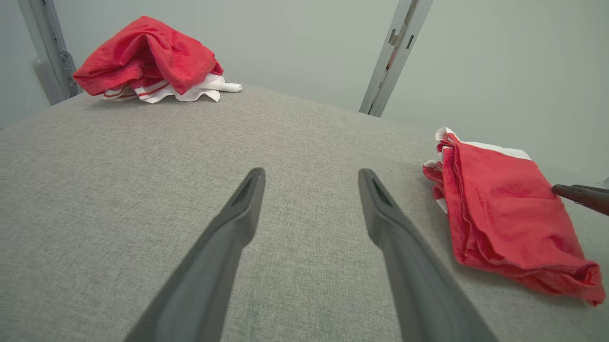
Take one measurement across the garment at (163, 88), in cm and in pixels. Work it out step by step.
Real span ≈ 18.4 cm
Opposite edges: (107, 90), (241, 87)
Apparent span = √((241 − 107)² + (90 − 87)²) = 134 px
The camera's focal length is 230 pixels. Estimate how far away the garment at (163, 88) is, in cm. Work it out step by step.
Depth = focal length × real span ÷ apparent span = 230 × 18.4 ÷ 134 = 31.6 cm
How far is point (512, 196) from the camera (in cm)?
21.9
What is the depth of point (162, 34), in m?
0.302
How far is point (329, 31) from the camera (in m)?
0.623
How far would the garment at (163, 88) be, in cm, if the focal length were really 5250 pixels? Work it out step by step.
Depth = focal length × real span ÷ apparent span = 5250 × 18.4 ÷ 134 = 720.9 cm
